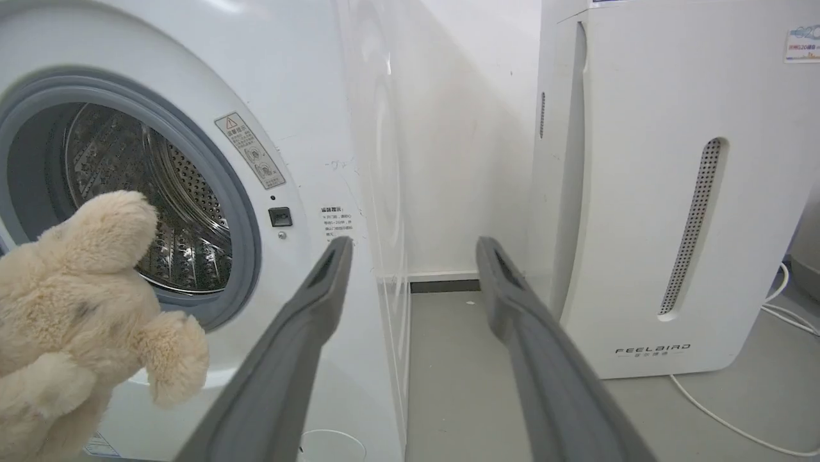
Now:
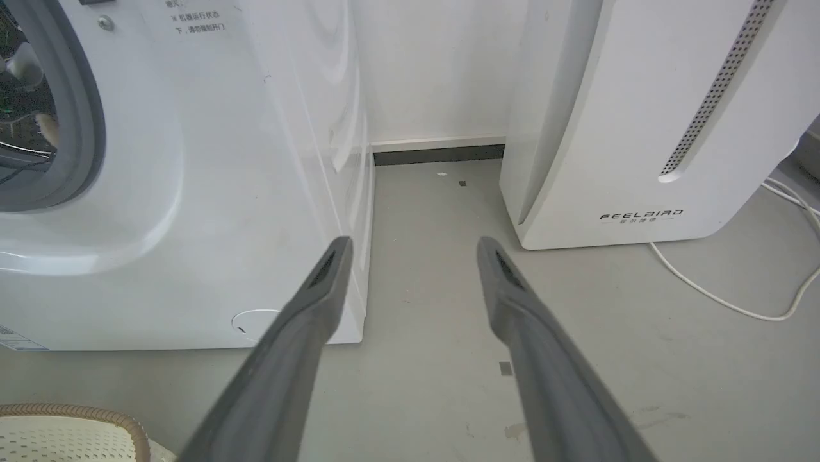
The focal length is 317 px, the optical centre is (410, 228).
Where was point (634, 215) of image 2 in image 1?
[646, 350]
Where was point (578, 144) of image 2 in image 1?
[582, 292]
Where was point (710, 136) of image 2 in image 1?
[692, 285]
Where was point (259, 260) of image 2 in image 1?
[334, 383]
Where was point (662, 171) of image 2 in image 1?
[660, 311]
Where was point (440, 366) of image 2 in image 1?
out of view
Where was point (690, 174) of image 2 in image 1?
[687, 313]
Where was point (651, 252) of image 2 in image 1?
[672, 384]
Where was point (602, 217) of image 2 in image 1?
[617, 351]
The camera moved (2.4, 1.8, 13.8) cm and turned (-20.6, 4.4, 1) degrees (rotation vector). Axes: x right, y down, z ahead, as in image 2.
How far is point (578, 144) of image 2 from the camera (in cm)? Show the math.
Match in image 1: (582, 292)
Lens distortion: small
Without the rotation = (582, 292) rotated by (20.6, -4.4, -1) degrees = (551, 174)
Parallax in y = 174 − 144 = 30 px
Pixels from centre = 174 − 228 = -54 px
Depth = (focal length × move down − pixels from centre × move ahead) ÷ parallax = (317 × 1.8 − (-54) × 13.8) ÷ 30 = (570.6 − (-745.2)) ÷ 30 = 1315.8 ÷ 30 = 43.9 cm
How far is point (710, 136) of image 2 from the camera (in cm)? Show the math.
Match in image 1: (692, 285)
Lens distortion: too large to triangulate
Depth by eye ≈ 42.5 cm
